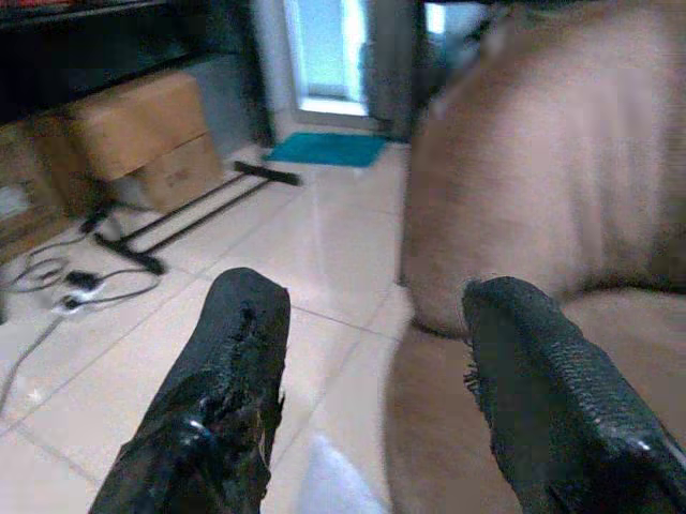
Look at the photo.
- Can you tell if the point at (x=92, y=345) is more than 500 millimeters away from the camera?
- yes
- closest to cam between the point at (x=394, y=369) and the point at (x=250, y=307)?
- the point at (x=250, y=307)
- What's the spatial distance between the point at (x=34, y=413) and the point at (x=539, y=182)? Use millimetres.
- about 1082 millimeters
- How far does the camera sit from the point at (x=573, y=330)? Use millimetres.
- about 73 millimeters
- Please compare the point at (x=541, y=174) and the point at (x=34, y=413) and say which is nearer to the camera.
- the point at (x=541, y=174)
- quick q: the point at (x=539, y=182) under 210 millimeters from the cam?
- no
